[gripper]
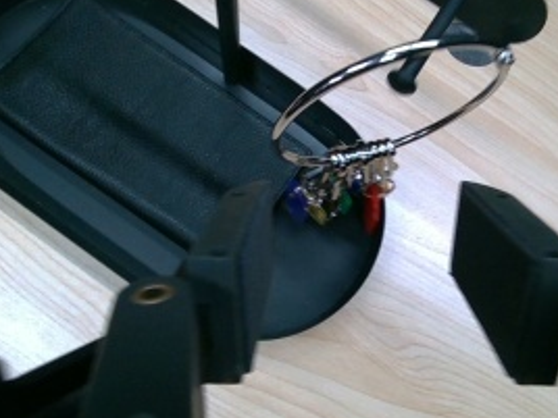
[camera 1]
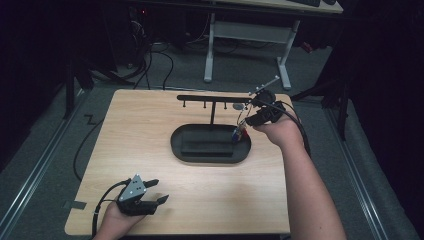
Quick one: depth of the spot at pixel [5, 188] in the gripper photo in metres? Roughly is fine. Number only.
0.28
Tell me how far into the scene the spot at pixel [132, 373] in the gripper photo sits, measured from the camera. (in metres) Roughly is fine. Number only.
0.06
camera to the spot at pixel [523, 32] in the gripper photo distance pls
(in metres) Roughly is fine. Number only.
0.13
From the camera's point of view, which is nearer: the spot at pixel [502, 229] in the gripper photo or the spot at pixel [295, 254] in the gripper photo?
spot at pixel [502, 229] in the gripper photo
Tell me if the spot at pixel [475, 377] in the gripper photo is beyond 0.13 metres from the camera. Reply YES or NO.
YES.
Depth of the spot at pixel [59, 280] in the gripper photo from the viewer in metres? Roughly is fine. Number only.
0.28
